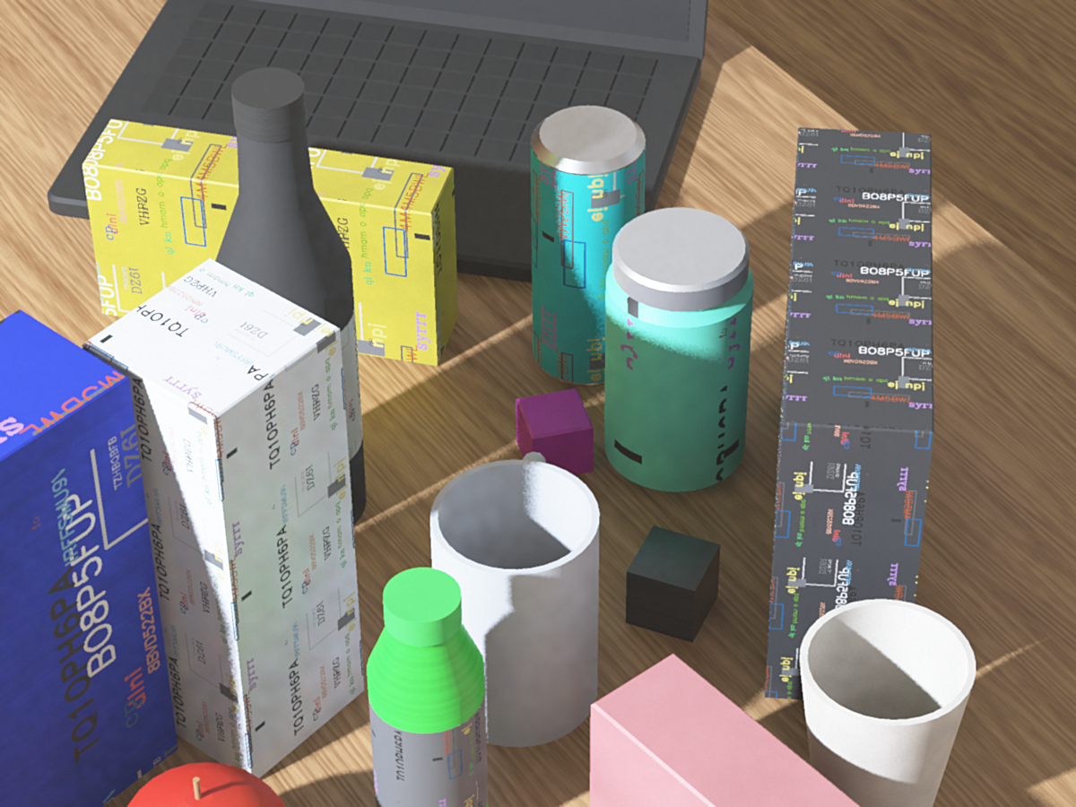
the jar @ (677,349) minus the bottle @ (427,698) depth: 16 cm
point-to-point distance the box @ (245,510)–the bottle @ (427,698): 10 cm
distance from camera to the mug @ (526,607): 114 cm
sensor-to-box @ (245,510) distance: 109 cm
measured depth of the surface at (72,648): 110 cm
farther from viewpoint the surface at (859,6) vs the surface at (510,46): The surface at (859,6)
